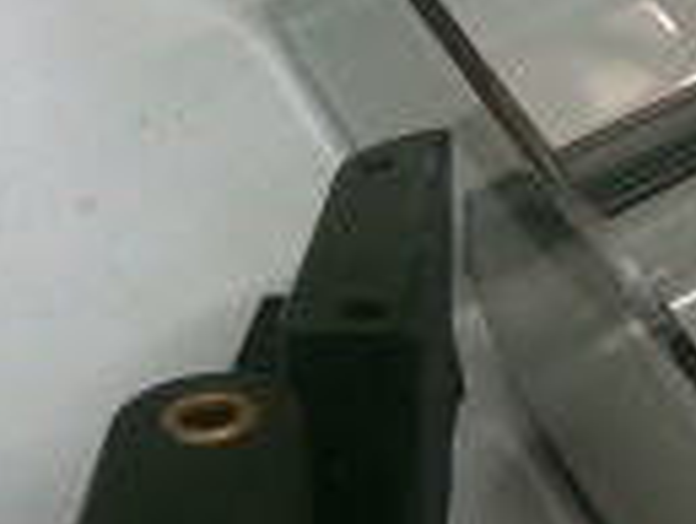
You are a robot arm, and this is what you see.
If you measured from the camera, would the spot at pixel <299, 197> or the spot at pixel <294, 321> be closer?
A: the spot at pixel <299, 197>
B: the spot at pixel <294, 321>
B
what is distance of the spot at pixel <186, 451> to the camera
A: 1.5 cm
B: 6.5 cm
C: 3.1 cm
B
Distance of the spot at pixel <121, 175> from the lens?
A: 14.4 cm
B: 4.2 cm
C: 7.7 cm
A
